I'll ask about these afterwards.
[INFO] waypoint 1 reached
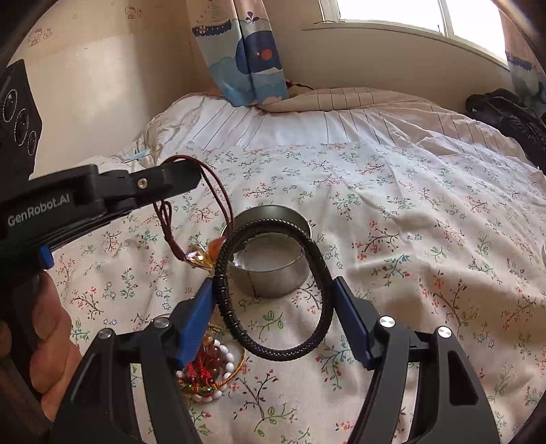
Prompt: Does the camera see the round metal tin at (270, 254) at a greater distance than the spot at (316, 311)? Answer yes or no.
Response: yes

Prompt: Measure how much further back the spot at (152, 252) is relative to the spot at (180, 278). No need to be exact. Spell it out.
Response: five centimetres

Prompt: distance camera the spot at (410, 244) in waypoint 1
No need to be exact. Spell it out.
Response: twenty centimetres

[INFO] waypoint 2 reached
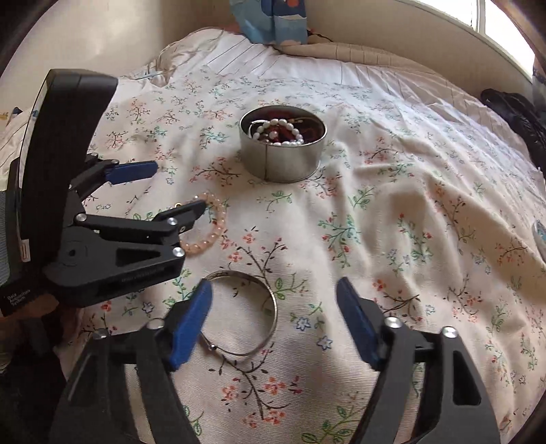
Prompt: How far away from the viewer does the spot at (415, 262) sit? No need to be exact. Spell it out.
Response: fourteen centimetres

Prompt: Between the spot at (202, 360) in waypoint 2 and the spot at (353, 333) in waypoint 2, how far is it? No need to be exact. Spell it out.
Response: nine centimetres

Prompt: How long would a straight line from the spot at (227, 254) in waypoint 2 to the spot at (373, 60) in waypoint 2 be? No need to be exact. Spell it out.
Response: eighty-eight centimetres

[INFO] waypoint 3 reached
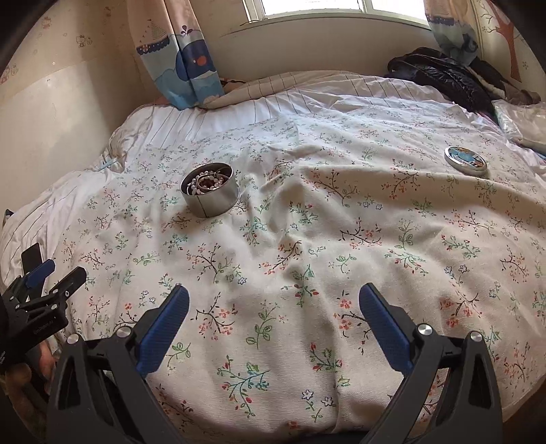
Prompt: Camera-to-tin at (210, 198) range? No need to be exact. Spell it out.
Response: thirty-three centimetres

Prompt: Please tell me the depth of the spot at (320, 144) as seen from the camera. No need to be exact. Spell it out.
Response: thirty-eight centimetres

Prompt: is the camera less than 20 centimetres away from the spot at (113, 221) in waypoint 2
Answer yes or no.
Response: yes

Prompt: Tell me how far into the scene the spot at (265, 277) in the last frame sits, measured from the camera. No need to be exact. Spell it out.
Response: twenty-two centimetres

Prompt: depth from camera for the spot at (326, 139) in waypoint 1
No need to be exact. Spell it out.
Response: fifty-two centimetres

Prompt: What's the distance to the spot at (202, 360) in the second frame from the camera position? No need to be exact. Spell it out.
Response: eleven centimetres

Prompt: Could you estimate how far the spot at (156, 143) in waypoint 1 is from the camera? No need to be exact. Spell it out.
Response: sixty centimetres

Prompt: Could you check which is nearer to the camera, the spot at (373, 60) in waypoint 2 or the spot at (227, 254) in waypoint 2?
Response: the spot at (227, 254) in waypoint 2

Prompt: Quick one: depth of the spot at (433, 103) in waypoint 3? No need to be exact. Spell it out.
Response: forty-nine centimetres

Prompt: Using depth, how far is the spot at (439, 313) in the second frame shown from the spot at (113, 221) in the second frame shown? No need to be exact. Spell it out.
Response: twenty-four centimetres

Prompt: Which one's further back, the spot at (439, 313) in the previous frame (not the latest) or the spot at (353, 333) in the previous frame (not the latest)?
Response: the spot at (439, 313) in the previous frame (not the latest)

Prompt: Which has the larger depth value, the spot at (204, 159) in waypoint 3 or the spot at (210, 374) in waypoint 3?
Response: the spot at (204, 159) in waypoint 3

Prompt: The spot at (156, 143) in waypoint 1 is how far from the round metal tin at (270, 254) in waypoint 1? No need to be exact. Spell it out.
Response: sixty-two centimetres

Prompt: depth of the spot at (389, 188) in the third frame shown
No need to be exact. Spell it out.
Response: twenty-six centimetres

